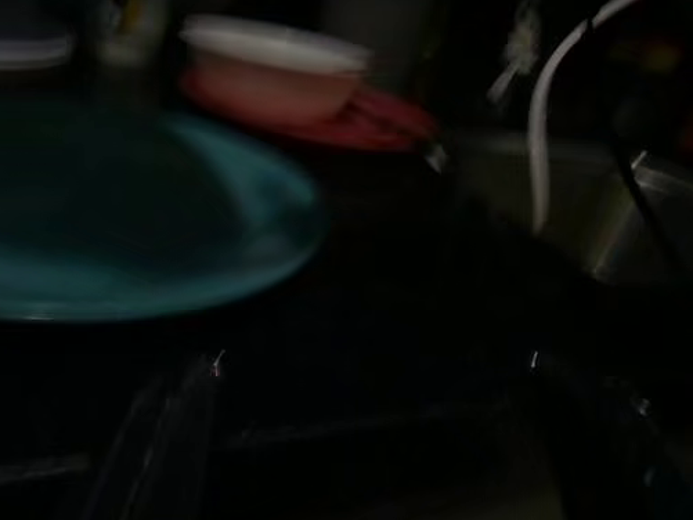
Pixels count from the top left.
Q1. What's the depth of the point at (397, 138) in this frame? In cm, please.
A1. Somewhere near 43.7 cm.

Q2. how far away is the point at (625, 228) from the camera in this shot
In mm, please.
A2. 815 mm.

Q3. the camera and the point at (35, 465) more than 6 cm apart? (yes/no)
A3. yes

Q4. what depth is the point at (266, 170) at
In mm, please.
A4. Somewhere near 299 mm.

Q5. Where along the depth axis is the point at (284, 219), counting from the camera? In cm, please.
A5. Maybe 26.3 cm.

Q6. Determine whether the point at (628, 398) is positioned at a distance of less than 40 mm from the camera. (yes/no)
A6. no

